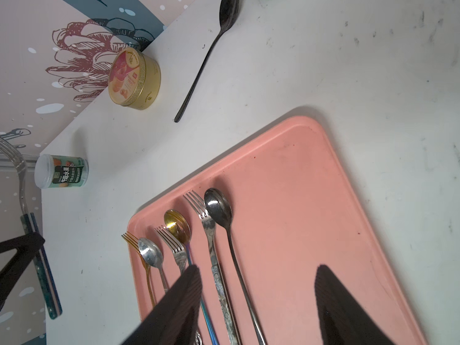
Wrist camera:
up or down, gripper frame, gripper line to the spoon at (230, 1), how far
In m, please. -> 0.142 m up
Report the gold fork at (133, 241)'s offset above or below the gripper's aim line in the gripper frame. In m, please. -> 0.198 m down
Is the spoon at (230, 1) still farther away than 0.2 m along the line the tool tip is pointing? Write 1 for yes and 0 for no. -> 1
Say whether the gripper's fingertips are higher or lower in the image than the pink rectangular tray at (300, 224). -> lower
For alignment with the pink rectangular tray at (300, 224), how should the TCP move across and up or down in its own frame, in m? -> 0.050 m to the right and 0.087 m down
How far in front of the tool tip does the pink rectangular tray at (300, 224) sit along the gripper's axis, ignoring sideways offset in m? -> 0.125 m
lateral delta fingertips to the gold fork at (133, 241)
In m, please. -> 0.218 m to the left
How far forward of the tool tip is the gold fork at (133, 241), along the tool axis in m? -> 0.202 m
